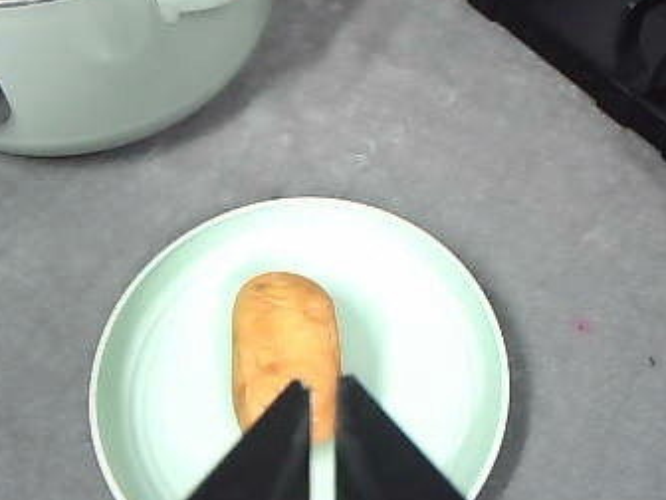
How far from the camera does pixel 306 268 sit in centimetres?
48.4

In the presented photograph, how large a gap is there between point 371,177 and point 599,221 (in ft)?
0.429

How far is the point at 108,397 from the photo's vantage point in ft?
1.443

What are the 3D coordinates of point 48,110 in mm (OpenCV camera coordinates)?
(-153, -75, 477)

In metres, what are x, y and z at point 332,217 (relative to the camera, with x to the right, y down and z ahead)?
(-0.001, -0.018, 0.488)

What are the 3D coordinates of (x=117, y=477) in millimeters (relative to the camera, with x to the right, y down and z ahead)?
(-98, 103, 416)

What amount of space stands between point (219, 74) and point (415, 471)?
17.36 inches

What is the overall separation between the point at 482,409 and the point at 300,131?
0.206m

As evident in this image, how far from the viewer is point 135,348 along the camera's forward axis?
45.8 centimetres

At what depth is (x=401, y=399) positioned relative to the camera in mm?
447

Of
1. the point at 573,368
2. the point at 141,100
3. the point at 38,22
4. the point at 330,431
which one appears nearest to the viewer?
the point at 330,431

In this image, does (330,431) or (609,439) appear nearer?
(330,431)

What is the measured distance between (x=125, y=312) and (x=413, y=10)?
0.286 meters

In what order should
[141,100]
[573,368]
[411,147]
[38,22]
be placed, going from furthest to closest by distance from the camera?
[411,147]
[141,100]
[573,368]
[38,22]

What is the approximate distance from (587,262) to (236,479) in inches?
16.59

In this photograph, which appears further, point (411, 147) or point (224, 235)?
point (411, 147)

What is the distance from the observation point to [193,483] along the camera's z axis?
42.8cm

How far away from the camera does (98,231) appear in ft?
1.680

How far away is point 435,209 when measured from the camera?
0.512m

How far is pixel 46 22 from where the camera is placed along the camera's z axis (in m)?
0.431

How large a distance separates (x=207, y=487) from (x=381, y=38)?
51.7 centimetres

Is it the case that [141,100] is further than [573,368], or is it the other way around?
[141,100]

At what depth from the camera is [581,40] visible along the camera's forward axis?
0.562m
